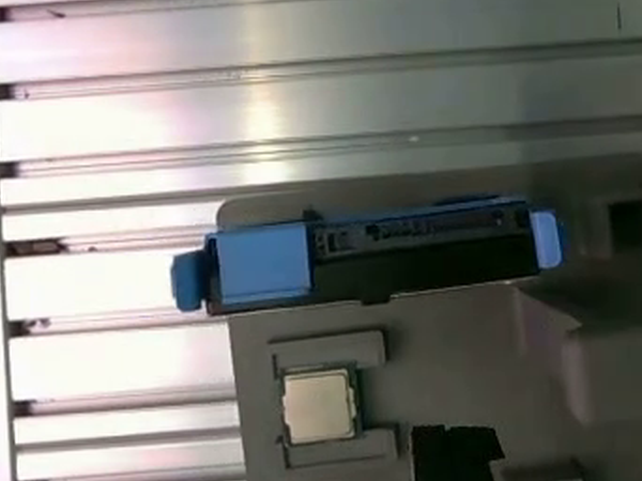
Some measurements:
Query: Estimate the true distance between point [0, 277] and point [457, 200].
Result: Approx. 234 mm
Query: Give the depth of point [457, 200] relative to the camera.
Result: Approx. 370 mm
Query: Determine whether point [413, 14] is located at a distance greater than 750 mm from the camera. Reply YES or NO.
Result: NO
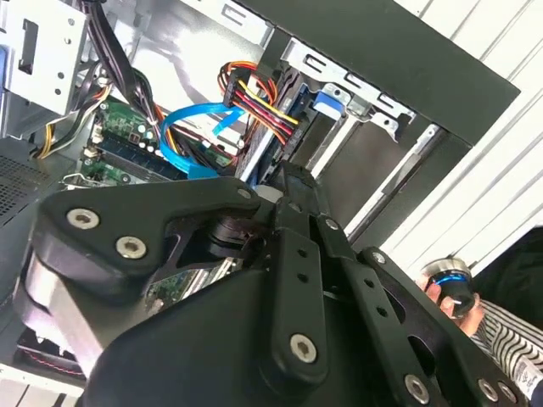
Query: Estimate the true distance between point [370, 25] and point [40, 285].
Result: Approx. 168 mm
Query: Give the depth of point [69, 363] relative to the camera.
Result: Approx. 340 mm
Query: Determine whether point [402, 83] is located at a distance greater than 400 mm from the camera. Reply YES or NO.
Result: NO
